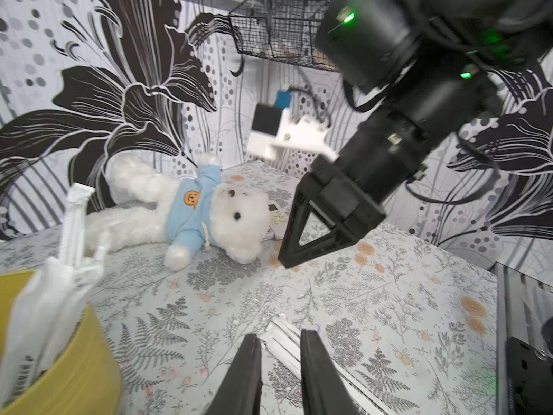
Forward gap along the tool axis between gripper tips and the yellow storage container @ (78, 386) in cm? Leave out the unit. 3.0
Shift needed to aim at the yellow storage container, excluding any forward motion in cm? 13.7 to the left, 8.7 down
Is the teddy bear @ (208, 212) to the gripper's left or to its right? left
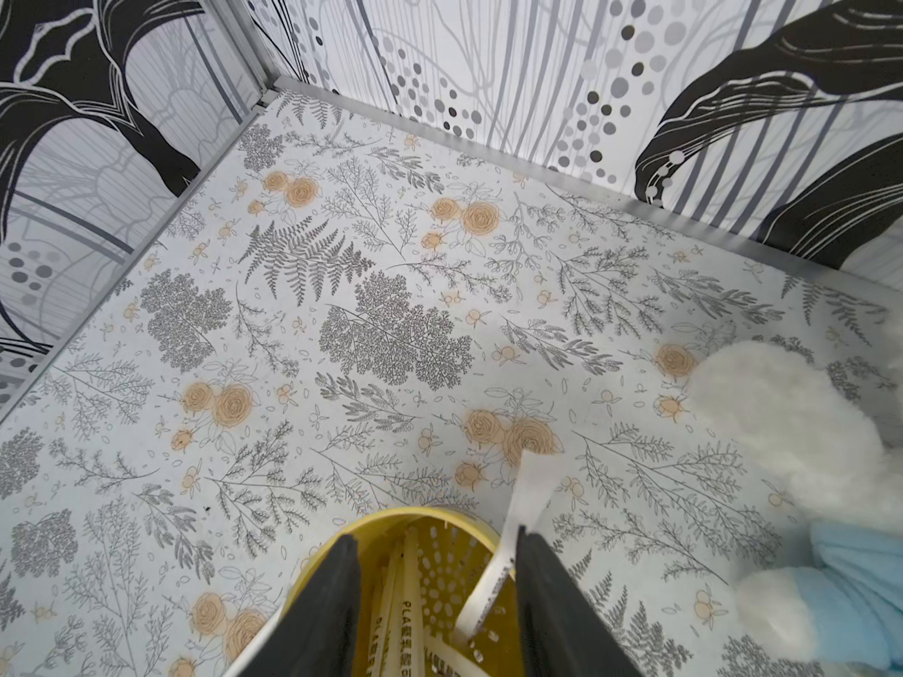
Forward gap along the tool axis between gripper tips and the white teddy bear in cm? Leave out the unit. 6.5
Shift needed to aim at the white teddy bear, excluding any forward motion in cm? 24.6 to the right, 12.8 down
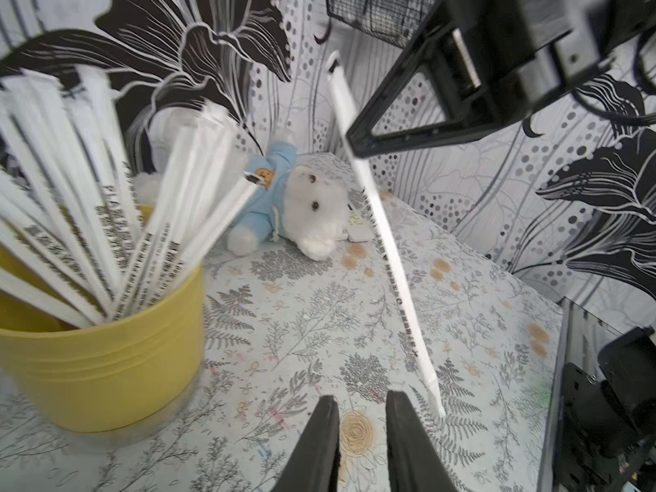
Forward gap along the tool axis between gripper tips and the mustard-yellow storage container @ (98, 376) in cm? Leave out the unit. 4.9
